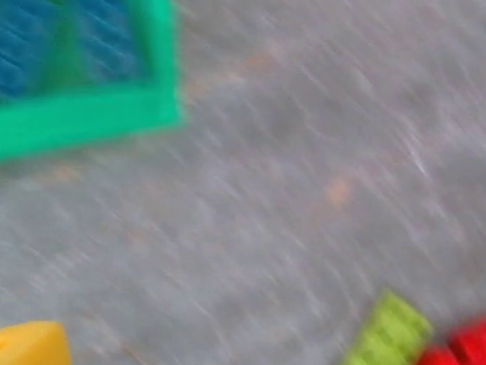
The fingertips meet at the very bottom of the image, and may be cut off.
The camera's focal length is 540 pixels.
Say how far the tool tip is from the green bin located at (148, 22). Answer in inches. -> 8.8 inches.
